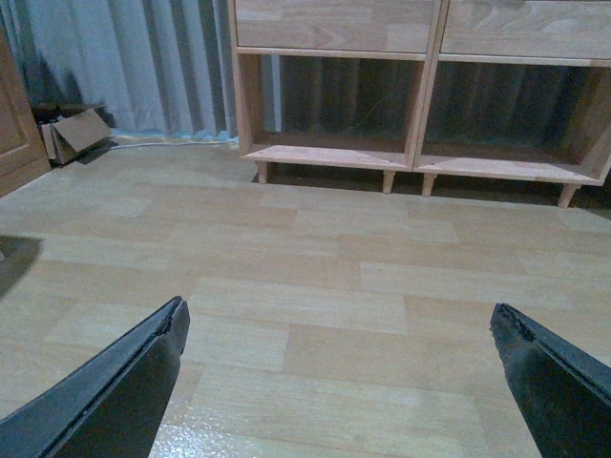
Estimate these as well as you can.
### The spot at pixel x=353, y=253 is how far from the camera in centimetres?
102.9 cm

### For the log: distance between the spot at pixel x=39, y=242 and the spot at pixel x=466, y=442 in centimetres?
114.1 cm

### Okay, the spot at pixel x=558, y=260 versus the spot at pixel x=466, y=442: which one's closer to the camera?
the spot at pixel x=466, y=442

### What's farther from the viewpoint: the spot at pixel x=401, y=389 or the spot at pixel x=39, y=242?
the spot at pixel x=39, y=242

